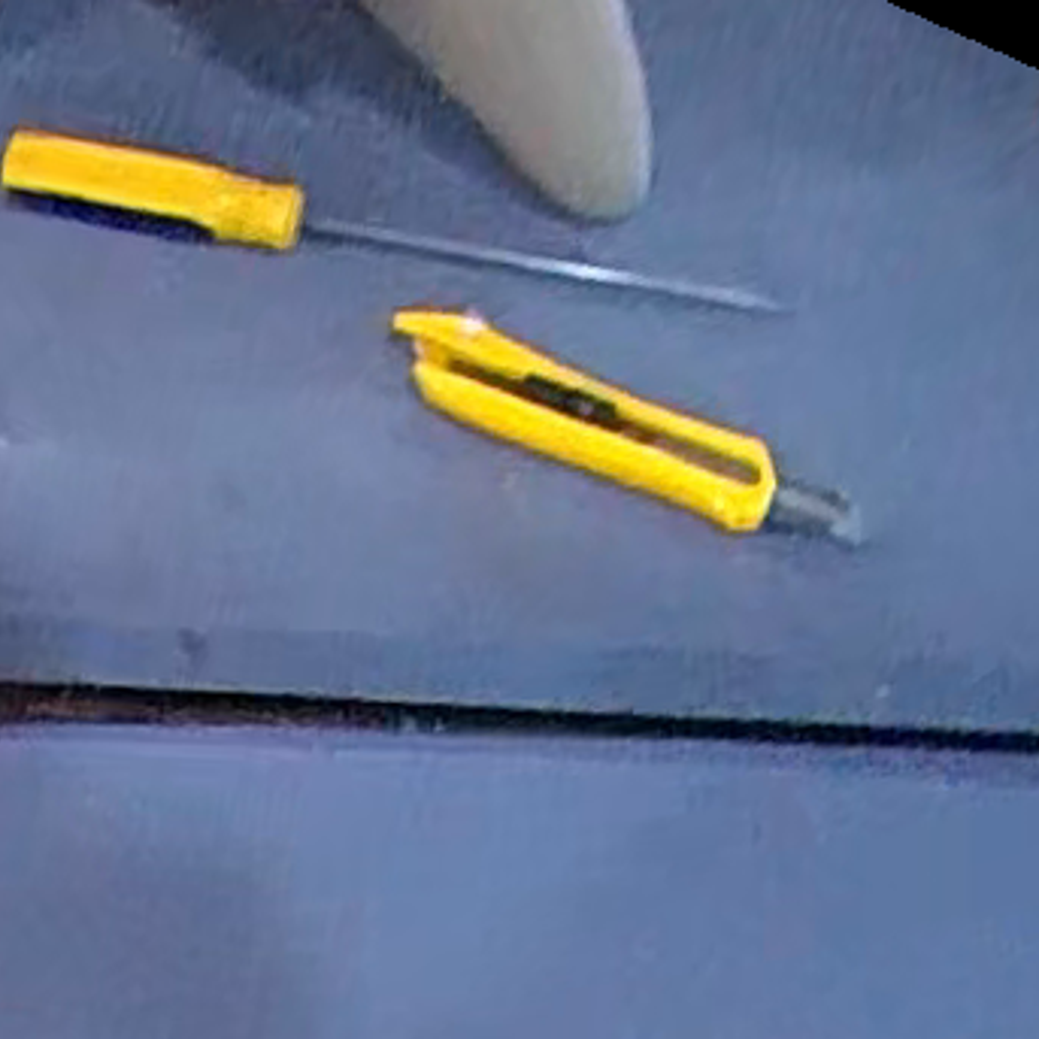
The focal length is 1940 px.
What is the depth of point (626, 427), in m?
0.597
